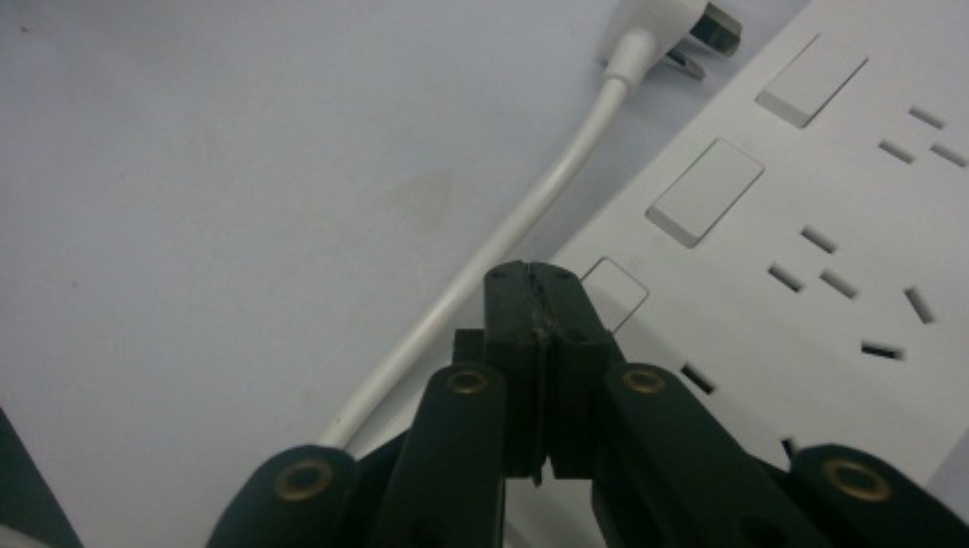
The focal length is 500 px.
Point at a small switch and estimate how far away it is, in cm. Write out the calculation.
Location: (615, 293)
Edge pixels: (588, 270), (632, 314)
Size in pixels = √((632 − 588)² + (314 − 270)²) = 62 px
Real size ≈ 1.4 cm
Distance from the camera = focal length × real size / size in pixels = 500 × 1.4 / 62 = 11.3 cm
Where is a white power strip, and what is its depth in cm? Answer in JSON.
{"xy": [801, 261], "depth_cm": 11.3}
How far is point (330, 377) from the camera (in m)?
0.144
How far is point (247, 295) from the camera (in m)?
0.156
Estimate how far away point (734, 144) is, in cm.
12.5
